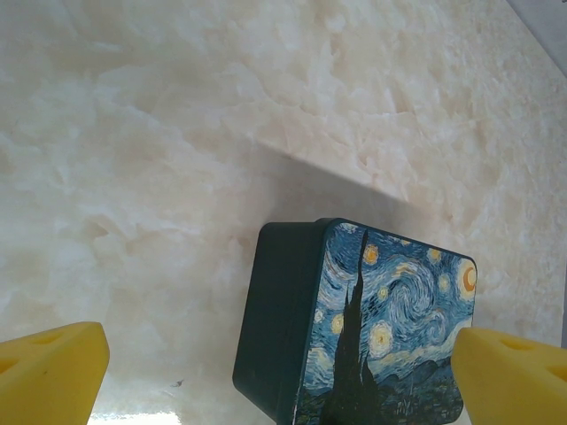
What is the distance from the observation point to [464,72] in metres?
0.428

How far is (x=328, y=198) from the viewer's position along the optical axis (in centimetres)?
29.7

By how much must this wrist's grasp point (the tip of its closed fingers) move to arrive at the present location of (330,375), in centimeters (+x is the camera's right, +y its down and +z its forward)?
(2.9, 5.7, 10.2)

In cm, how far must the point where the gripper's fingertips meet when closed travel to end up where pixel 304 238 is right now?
11.3

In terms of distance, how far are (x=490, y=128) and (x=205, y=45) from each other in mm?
402

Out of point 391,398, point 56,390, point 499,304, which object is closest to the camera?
point 56,390

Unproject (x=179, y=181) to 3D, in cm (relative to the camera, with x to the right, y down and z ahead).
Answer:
(-6.4, -2.2, 22.6)

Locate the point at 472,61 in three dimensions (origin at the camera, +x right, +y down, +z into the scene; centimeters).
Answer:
(24.8, -19.6, 43.8)

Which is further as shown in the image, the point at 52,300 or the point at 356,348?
the point at 356,348

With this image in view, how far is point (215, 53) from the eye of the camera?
0.792ft

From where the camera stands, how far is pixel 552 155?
583mm

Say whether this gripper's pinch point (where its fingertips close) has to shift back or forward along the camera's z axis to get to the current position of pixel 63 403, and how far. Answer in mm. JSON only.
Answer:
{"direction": "back", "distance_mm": 17}

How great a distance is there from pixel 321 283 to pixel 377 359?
7.0 cm

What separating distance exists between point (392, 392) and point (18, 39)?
11.76 inches

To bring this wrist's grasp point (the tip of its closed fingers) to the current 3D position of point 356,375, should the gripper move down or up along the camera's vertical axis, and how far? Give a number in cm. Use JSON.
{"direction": "down", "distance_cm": 6.2}

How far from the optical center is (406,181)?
0.358 m

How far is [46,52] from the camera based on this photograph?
7.32 inches

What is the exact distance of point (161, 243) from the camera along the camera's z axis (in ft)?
0.717

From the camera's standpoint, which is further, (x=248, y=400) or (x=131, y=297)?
(x=248, y=400)

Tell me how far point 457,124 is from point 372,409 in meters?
0.343

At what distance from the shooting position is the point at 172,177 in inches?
8.79

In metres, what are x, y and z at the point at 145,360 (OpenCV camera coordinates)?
(-0.081, 0.089, 0.212)

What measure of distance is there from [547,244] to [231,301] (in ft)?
1.870

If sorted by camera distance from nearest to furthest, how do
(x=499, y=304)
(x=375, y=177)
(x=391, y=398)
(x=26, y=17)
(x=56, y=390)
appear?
1. (x=56, y=390)
2. (x=26, y=17)
3. (x=391, y=398)
4. (x=375, y=177)
5. (x=499, y=304)

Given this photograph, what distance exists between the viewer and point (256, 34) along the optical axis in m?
0.260

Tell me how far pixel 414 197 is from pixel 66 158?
1.027 ft
